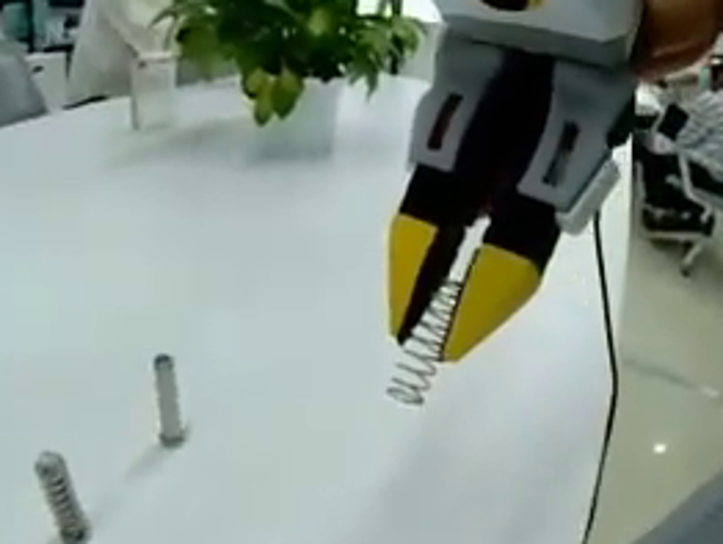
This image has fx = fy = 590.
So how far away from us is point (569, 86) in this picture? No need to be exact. Roughly 8 in from the viewpoint.
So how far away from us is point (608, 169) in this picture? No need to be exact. Roughly 8 in from the viewpoint.
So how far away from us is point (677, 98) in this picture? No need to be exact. Roughly 109 in from the viewpoint.
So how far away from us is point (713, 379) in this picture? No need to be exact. Roughly 76 in from the viewpoint.
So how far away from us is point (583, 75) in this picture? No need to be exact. Roughly 8 in from the viewpoint.
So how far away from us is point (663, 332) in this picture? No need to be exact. Roughly 88 in from the viewpoint.
